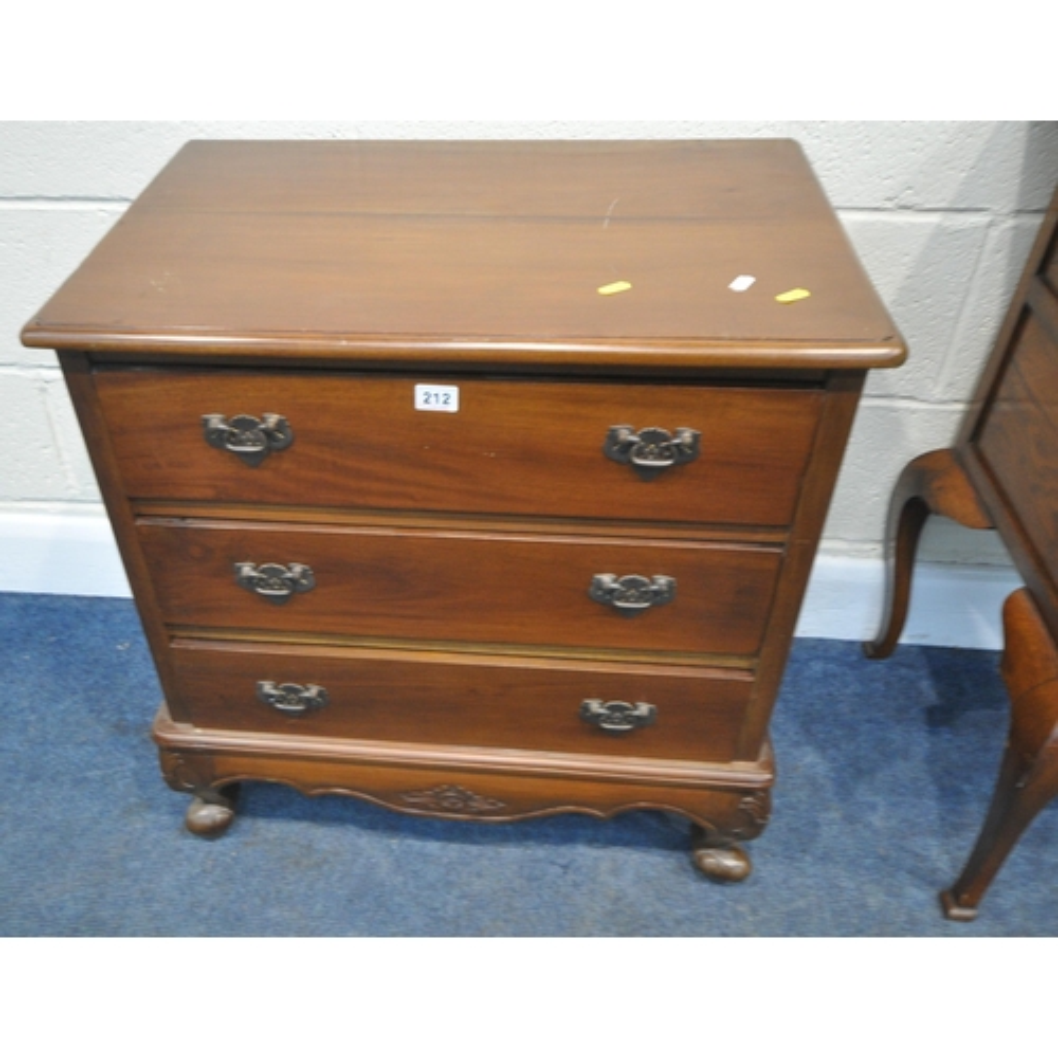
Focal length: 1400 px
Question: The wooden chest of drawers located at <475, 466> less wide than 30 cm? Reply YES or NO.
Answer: NO

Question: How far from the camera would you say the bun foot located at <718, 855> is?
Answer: 1.574 m

